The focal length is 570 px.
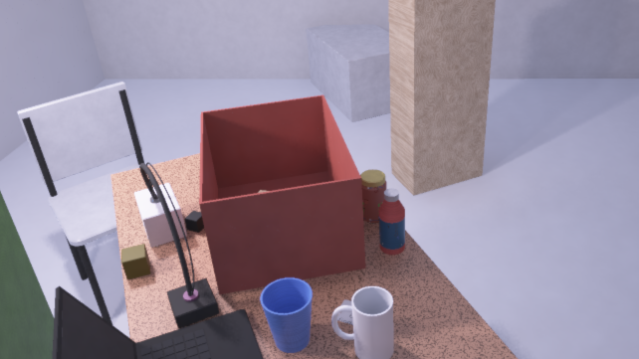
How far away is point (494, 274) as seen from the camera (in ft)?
8.116

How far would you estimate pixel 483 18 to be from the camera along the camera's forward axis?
2643 mm

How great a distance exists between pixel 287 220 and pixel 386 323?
276mm

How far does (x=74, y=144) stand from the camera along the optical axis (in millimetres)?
2386

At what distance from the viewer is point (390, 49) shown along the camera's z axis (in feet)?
9.252

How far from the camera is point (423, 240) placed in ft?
8.887

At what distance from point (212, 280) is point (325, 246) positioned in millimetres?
251

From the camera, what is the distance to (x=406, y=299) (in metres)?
1.102

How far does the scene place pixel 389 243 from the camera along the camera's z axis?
1.200m

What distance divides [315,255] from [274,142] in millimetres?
400

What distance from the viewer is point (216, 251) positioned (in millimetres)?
1099

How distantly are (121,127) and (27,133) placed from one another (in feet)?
1.203

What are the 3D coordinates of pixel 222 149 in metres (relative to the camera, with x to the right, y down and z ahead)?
(-0.242, -0.075, 1.431)

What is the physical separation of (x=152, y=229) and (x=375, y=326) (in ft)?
1.928

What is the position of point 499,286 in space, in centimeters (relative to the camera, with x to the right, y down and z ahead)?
(75.2, 44.9, 241.1)

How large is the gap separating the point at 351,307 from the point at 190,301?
0.328 metres

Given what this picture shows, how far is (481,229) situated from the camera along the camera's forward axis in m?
2.744

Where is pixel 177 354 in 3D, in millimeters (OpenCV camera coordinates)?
(-247, 305, 1018)
